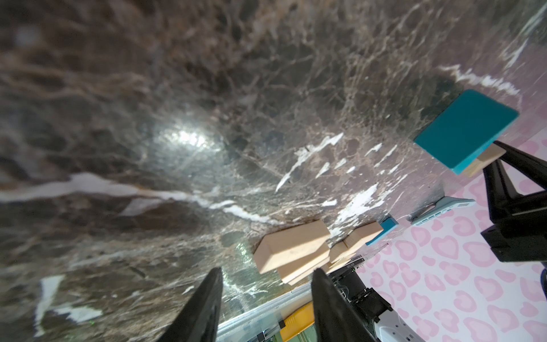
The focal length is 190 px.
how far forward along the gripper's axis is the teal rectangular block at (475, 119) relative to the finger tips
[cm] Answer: Approx. 5.6 centimetres
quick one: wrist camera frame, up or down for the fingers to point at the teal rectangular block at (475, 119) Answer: Up
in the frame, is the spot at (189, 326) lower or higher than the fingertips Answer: Lower
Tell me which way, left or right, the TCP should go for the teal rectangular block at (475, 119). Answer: Right
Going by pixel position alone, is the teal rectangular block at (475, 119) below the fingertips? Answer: No
